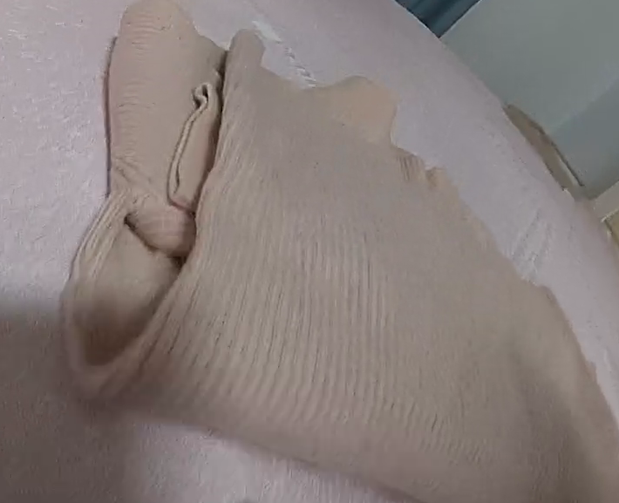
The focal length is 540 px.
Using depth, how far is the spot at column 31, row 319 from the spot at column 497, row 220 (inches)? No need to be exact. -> 18
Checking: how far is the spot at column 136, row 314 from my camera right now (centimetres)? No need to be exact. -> 14
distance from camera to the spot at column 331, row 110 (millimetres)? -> 308
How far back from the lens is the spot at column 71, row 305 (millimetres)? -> 125
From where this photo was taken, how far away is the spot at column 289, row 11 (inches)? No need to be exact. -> 19
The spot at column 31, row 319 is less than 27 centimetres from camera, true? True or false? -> True
